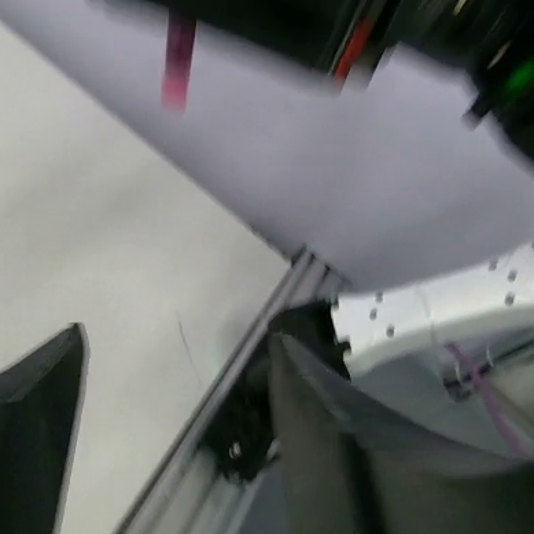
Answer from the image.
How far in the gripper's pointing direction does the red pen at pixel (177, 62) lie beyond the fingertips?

9.3 cm

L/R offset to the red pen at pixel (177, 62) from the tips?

0.3 cm to the left

